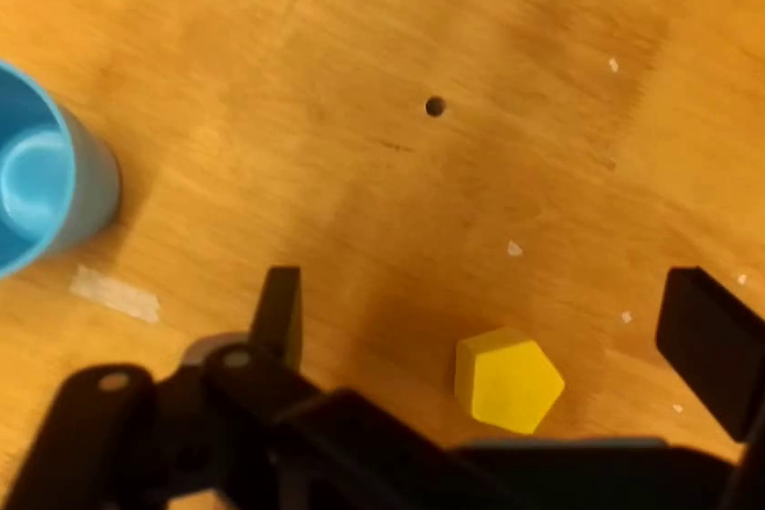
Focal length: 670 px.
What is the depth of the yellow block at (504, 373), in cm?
27.7
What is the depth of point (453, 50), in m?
0.323
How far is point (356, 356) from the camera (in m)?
0.318
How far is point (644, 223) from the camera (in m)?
0.323
